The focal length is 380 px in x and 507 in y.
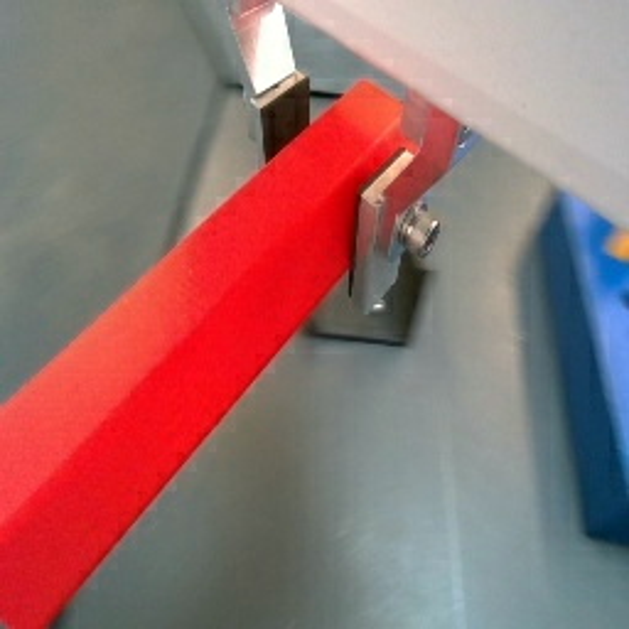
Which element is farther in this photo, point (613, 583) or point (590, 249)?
point (590, 249)

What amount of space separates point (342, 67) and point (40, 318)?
1.284ft

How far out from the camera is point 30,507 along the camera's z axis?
82 mm

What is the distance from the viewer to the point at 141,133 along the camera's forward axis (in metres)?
0.374

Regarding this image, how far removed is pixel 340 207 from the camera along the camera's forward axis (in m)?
0.124

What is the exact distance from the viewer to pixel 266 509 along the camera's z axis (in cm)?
26.5

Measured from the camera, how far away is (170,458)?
0.107 m

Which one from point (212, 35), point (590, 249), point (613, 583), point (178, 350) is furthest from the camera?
point (212, 35)

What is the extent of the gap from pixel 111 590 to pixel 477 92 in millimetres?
283

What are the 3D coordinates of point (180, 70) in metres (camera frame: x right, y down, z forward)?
(-0.147, -0.213, 0.442)

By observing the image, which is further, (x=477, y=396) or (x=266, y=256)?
(x=477, y=396)

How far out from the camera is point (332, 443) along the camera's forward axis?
288mm

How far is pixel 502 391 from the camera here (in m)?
0.309

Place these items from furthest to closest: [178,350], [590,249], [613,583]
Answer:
[590,249]
[613,583]
[178,350]

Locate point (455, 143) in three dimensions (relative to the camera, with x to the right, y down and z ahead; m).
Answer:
(0.042, -0.036, 0.107)

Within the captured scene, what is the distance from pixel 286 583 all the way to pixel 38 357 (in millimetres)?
201

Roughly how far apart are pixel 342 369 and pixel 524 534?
6.06 inches

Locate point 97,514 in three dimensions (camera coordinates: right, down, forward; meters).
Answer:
(-0.053, 0.038, 0.095)

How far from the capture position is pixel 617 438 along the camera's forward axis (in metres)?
0.241

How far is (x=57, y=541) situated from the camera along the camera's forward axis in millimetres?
90

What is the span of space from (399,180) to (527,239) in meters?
0.335

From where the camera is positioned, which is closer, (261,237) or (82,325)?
(261,237)
